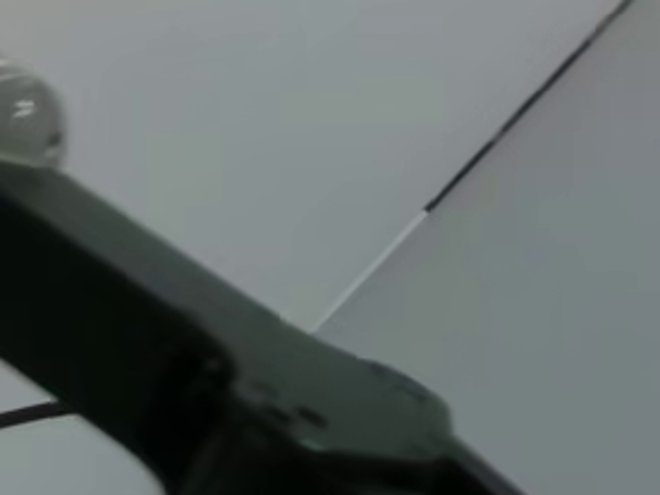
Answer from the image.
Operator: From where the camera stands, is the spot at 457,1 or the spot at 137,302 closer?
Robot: the spot at 137,302
